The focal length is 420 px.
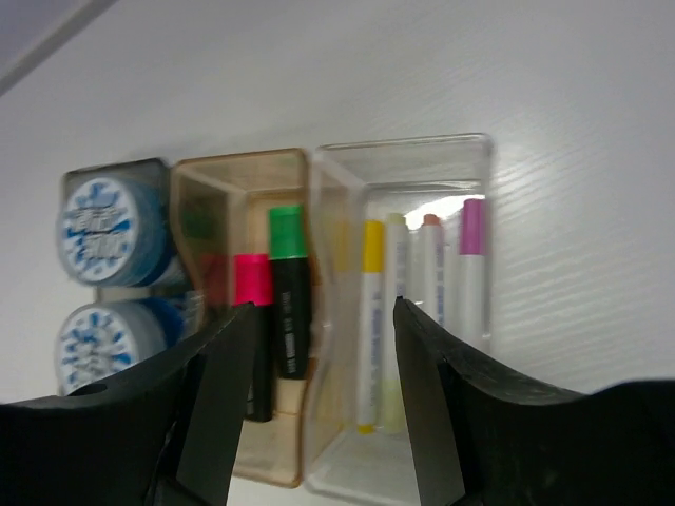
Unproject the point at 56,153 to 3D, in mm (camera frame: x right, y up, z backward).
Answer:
(-243, 88, -353)

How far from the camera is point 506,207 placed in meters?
0.22

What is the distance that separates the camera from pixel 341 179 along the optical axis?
22.8cm

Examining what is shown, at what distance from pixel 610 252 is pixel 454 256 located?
7.6 cm

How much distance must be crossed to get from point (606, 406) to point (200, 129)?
1.013ft

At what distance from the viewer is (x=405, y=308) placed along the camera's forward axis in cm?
13.2

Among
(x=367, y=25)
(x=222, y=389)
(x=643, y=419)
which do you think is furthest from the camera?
(x=367, y=25)

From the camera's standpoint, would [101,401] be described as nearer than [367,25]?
Yes

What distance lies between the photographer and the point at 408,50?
24.8cm

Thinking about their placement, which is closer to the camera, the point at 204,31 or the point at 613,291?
the point at 613,291

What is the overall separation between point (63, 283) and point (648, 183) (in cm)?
40.7

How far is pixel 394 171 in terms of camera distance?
0.761 ft

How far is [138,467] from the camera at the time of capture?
0.206 feet

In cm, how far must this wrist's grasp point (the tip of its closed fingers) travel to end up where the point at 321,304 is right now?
6.5

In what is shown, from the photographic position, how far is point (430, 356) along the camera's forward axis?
0.09 m

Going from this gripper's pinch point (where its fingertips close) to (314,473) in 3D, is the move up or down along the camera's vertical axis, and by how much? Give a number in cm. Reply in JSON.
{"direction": "down", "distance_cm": 8.1}

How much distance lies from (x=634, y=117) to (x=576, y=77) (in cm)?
3.5

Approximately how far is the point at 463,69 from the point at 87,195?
22.6 centimetres

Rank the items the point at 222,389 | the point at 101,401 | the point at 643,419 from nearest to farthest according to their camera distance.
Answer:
1. the point at 643,419
2. the point at 101,401
3. the point at 222,389

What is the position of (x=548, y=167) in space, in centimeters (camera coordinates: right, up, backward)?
(11.0, 4.7, -21.7)

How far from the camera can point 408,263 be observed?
9.34 inches

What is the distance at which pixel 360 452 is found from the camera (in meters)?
0.21

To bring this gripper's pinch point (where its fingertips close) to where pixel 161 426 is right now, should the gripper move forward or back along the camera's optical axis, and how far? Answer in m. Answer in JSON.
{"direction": "back", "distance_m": 0.079}

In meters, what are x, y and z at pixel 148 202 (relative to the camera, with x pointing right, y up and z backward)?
(-0.104, 0.029, -0.226)

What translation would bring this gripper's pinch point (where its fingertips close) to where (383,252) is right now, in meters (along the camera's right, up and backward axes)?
(0.030, 0.021, -0.090)

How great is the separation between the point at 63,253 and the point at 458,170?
9.07 inches

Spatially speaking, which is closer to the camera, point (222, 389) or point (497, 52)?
point (222, 389)
